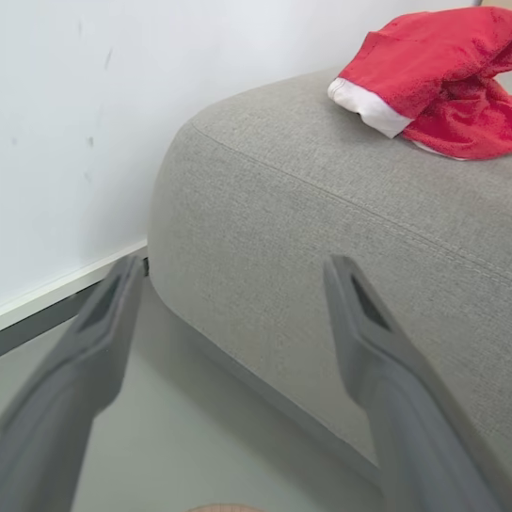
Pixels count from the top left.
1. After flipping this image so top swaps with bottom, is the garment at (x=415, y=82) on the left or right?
right
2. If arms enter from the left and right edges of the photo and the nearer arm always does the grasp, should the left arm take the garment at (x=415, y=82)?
no
